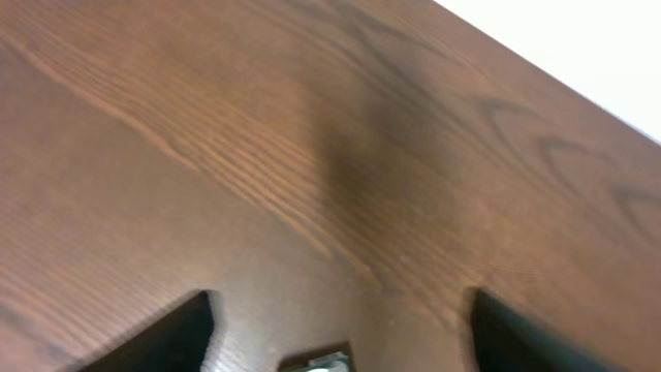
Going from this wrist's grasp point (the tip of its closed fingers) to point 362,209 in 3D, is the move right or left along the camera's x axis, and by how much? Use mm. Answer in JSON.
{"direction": "right", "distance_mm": 31}

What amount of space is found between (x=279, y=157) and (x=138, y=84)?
169 millimetres

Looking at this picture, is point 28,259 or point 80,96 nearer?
point 28,259

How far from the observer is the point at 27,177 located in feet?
1.036

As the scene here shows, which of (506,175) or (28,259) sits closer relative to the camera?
(28,259)

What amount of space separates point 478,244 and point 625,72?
24.9 centimetres

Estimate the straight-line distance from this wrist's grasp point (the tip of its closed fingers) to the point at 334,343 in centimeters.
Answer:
25.0

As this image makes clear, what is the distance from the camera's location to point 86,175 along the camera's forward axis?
1.061 feet

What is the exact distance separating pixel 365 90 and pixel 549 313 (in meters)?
0.315

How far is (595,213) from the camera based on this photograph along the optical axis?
1.279 feet

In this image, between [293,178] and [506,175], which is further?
[506,175]

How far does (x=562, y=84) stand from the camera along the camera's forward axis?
0.426 m

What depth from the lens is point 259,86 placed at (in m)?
0.371

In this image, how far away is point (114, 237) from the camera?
0.313 m

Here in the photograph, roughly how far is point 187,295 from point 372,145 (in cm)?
23.9

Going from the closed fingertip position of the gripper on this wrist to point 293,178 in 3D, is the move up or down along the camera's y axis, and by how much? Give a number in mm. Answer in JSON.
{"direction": "up", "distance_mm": 43}

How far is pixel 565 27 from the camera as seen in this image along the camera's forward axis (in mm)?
358

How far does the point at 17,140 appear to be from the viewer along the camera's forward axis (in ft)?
1.058

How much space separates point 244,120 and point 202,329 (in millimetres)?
296

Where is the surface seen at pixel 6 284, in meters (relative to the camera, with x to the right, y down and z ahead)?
(-0.287, 0.086, 0.292)

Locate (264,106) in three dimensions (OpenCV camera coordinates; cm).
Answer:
(-7.5, -8.7, 36.6)

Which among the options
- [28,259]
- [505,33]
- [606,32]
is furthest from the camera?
[505,33]

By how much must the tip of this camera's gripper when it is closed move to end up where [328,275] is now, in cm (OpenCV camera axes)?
(-0.4, 5.4, 23.7)

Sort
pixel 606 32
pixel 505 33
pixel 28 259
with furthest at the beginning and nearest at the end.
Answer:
1. pixel 505 33
2. pixel 606 32
3. pixel 28 259

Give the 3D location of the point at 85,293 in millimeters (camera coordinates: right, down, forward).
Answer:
(-223, 96, 299)

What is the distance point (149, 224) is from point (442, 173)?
1.012 feet

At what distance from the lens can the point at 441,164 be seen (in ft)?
1.240
